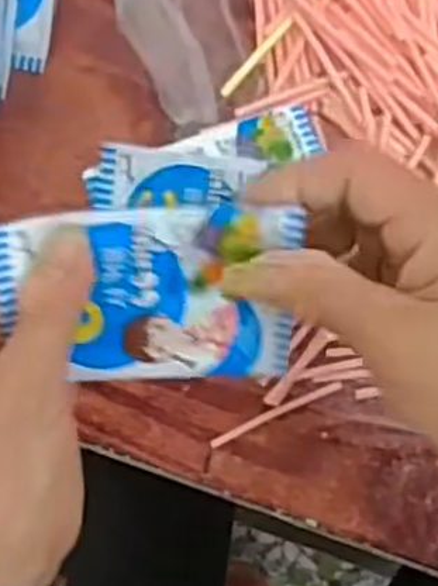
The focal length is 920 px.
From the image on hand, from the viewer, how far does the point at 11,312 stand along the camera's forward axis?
0.306 metres

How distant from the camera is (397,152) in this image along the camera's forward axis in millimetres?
437

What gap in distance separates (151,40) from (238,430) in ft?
0.579

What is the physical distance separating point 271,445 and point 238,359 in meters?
0.083

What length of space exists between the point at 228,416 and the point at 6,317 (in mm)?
136

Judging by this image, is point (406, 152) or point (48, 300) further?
point (406, 152)

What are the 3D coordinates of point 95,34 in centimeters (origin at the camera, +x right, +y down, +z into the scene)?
(-5.8, -11.8, 44.5)

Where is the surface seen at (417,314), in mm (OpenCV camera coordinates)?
(62, 7, 290)

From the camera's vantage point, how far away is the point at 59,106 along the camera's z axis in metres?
0.439

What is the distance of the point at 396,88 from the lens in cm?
43.4

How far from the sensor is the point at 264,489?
402 millimetres

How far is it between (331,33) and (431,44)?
4.4 cm

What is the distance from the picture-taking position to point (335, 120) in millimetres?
438

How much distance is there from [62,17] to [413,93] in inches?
6.49

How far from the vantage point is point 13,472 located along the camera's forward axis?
293 millimetres

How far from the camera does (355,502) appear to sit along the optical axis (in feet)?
1.318

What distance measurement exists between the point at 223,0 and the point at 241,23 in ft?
0.042

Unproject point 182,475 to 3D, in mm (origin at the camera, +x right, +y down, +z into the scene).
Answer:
(-16, 81, 404)

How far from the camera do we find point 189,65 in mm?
427
